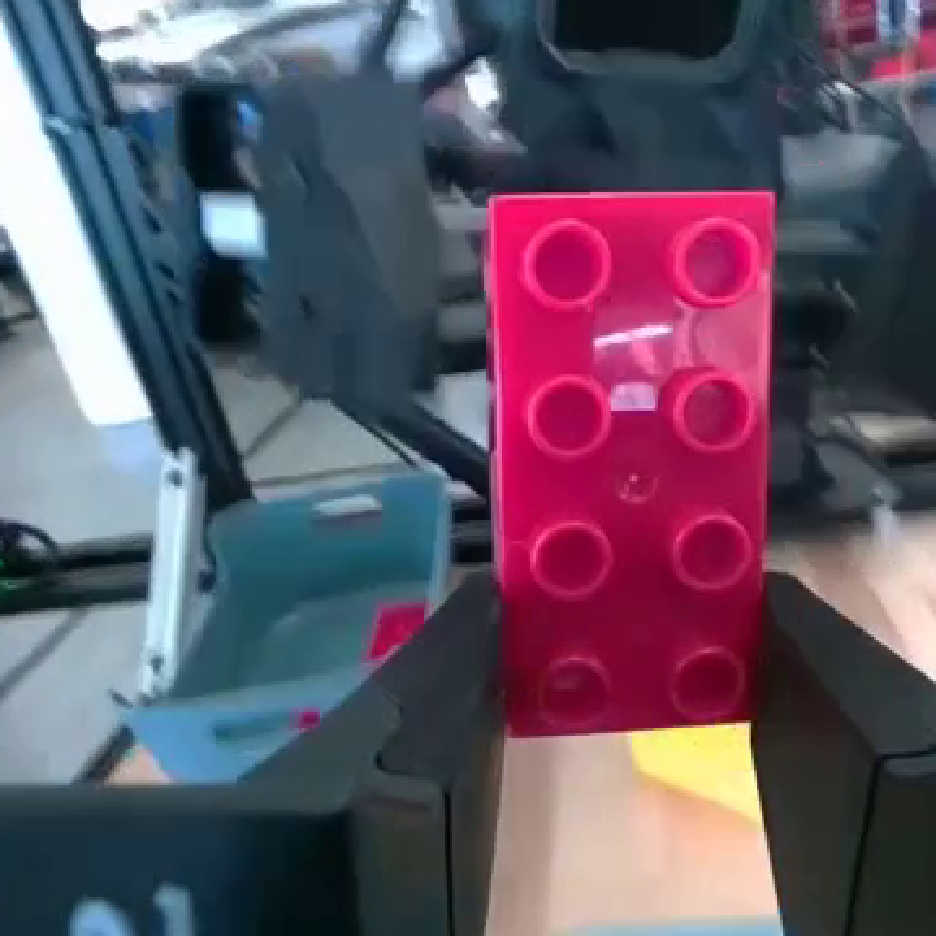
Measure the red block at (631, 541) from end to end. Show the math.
Real span ≈ 6.0 cm
Edges: (631, 196), (631, 729)
Span in pixels = 729 − 196 = 533 px
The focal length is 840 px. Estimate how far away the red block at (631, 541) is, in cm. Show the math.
Distance = focal length × real span / span in pixels = 840 × 6.0 / 533 = 9.5 cm
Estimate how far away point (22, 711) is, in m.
2.140
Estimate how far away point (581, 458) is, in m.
0.093
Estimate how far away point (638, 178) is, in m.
0.175
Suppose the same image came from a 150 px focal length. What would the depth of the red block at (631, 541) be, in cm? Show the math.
Distance = focal length × real span / span in pixels = 150 × 6.0 / 533 = 1.7 cm
